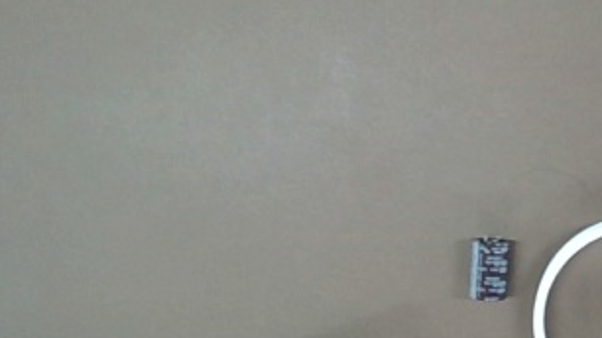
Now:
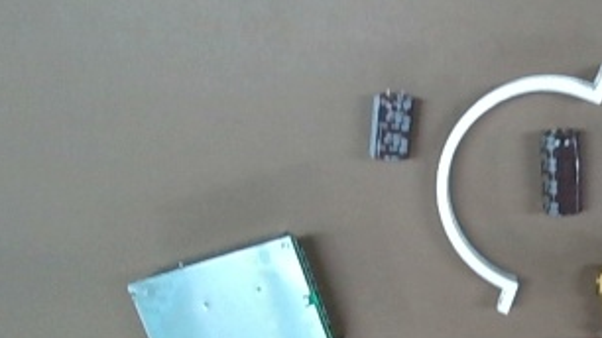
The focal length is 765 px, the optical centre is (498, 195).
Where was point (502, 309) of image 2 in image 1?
out of view
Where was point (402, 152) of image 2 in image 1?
[500, 292]
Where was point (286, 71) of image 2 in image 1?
[391, 222]
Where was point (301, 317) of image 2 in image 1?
out of view
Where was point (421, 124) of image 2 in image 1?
[517, 265]
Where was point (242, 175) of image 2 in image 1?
[352, 318]
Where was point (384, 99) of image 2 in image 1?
[482, 245]
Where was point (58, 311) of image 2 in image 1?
out of view
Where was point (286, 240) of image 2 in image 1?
out of view
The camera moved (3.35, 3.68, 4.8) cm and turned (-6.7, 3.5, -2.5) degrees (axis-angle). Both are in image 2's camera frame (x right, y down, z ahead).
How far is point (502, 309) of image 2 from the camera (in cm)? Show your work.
In image 1: out of view, so can't triangulate
Depth by eye ~ 57.7 cm
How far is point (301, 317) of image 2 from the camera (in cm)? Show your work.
In image 1: out of view, so can't triangulate
Depth by eye ~ 56.5 cm
